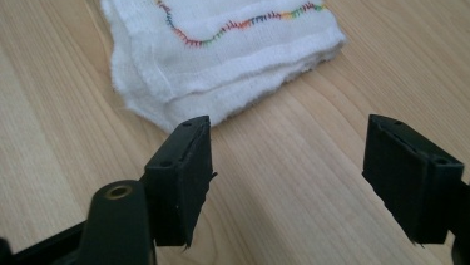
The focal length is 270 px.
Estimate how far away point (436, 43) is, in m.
0.243
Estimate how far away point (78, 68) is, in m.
0.154
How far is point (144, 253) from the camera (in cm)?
4.7
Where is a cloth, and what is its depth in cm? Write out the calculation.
Pixel: (214, 33)
Endpoints: (113, 48), (340, 48)
Apparent size = 340 - 113 = 227 px
Real size ~ 14.3 cm
Depth = focal length * real size / apparent size = 270 * 14.3 / 227 = 17.0 cm
